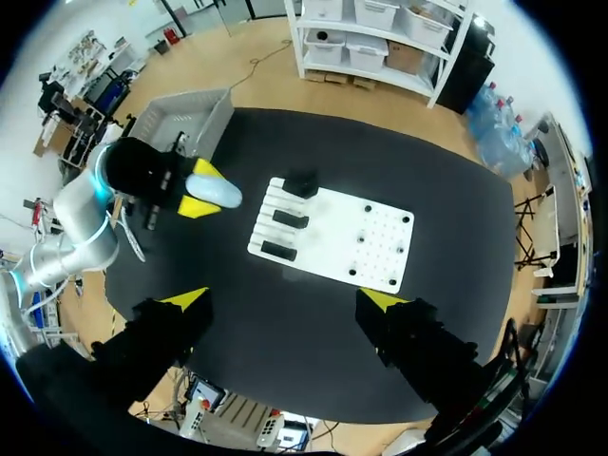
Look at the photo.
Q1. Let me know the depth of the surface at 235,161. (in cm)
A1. Approximately 43.0 centimetres.

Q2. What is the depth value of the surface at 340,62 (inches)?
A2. Approximately 46.0 inches.

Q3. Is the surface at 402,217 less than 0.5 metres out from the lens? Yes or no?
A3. Yes.

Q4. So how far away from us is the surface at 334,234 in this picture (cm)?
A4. Approximately 35.7 centimetres.

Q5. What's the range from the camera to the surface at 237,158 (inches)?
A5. Approximately 17.0 inches.

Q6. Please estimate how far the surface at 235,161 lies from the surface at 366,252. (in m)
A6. Approximately 0.337 metres.

